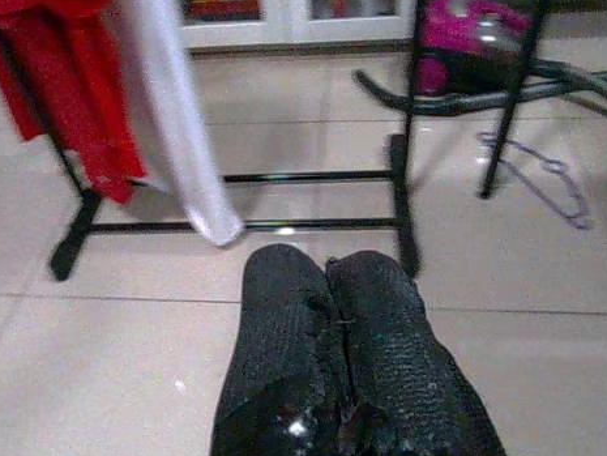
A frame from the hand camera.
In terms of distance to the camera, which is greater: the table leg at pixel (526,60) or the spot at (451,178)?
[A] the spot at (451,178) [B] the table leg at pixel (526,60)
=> A
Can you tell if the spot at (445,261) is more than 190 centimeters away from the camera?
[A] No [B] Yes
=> A
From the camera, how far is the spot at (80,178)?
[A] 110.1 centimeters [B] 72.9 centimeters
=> A
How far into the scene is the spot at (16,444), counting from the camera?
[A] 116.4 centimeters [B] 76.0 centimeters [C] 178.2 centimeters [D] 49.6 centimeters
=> B
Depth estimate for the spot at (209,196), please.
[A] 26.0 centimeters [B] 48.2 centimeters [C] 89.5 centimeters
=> C
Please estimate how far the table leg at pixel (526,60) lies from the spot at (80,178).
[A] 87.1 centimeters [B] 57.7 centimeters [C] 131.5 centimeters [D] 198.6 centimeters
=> A
